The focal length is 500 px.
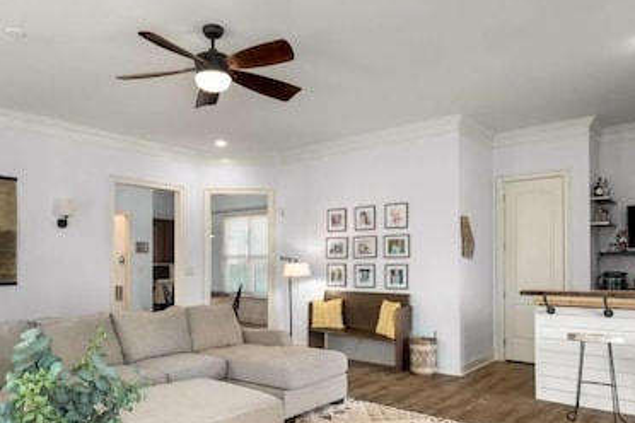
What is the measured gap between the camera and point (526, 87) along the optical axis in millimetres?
4554

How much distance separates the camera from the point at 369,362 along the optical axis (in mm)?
5983

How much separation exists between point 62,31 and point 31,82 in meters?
1.11

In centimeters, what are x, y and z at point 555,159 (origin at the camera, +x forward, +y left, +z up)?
(582, -265, 56)

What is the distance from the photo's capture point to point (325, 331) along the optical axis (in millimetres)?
6064

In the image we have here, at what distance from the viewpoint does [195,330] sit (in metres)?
4.41

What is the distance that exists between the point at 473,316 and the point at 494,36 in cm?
327

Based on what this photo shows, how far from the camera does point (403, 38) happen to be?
3469 mm

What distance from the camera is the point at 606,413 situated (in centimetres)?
407

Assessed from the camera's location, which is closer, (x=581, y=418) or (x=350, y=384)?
(x=581, y=418)

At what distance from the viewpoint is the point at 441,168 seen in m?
5.56

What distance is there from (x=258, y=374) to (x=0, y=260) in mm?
2742

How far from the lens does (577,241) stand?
5.65 meters

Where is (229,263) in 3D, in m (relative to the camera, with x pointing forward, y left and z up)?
(10.48, 1.89, -1.13)

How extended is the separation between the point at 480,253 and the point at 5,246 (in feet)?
16.6

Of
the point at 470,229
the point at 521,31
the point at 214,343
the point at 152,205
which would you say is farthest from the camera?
the point at 152,205

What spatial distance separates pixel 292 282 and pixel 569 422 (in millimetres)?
3723

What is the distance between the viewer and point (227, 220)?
10.6 m

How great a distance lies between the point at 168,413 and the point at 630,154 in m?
5.69

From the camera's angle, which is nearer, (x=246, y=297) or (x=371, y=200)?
(x=371, y=200)

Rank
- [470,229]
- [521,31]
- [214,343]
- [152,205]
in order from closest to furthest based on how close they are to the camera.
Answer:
[521,31] → [214,343] → [470,229] → [152,205]

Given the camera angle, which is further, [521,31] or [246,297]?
[246,297]

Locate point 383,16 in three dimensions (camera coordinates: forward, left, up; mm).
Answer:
(3139, -387, 1172)
